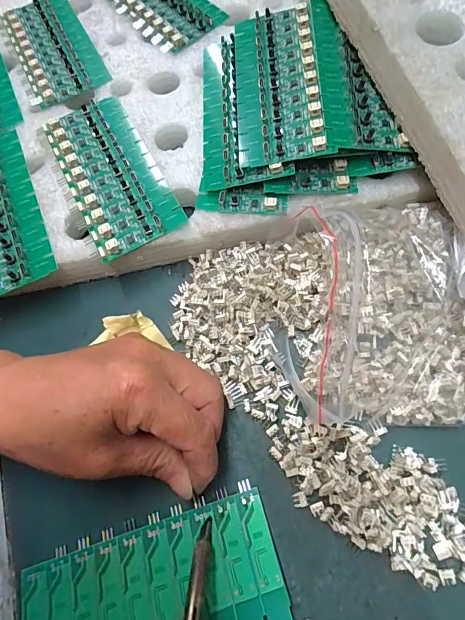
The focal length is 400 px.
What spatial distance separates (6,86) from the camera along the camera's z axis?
334 millimetres

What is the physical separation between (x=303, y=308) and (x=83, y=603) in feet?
0.670

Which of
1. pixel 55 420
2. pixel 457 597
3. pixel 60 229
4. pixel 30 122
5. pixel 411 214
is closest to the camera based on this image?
pixel 55 420

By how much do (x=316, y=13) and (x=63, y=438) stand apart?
0.322m

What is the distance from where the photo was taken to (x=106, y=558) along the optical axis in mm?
239

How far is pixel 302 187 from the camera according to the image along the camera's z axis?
0.262 m

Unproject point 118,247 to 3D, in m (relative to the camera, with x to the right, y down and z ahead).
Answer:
(-0.075, -0.042, 0.266)

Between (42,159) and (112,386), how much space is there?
0.670ft

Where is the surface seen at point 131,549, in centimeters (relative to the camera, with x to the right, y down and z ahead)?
(-5.6, 13.3, 23.9)

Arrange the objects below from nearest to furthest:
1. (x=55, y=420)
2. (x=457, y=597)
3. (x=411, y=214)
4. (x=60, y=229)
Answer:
(x=55, y=420)
(x=457, y=597)
(x=411, y=214)
(x=60, y=229)

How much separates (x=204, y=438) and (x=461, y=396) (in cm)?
14.7

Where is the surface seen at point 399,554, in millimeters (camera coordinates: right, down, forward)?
(88, 128, 221)

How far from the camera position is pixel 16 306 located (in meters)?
0.307

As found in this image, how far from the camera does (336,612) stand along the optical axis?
22.2 centimetres

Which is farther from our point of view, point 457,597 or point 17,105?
point 17,105

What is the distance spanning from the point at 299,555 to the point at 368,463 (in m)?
0.062

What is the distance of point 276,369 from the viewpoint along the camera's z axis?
0.861ft

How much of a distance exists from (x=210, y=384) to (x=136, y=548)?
4.01 inches

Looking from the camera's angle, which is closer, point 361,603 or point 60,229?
point 361,603

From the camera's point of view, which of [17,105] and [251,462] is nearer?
[251,462]

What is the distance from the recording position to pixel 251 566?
0.226 metres

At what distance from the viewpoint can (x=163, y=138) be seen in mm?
299

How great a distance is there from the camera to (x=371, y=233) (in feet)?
0.891
